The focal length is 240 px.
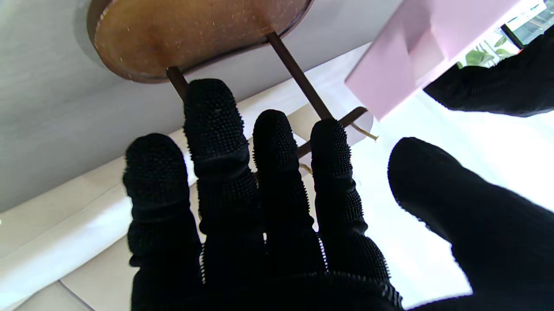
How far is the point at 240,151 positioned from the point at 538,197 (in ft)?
2.712

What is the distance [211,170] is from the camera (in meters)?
0.074

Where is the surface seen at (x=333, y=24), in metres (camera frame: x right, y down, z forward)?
(0.087, -0.223, 0.407)

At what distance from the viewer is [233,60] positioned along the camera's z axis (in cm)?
32.3

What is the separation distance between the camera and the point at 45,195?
0.341 meters

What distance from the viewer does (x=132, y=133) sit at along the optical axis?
33.8 centimetres

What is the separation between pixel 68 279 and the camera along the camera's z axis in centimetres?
31.8

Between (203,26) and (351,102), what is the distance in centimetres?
42.0

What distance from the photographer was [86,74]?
0.205 m

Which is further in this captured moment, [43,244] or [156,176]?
[43,244]

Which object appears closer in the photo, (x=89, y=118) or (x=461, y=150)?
(x=89, y=118)

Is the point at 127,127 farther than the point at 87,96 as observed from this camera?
Yes

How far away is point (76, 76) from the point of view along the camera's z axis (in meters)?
0.201

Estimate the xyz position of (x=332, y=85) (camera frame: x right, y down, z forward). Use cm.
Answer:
(11.9, -16.2, 56.8)

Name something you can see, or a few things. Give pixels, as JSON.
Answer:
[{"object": "box", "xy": [416, 47]}]

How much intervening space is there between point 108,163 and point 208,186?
0.391 m

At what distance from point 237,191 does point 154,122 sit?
12.91 inches

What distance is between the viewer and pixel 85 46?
183 mm
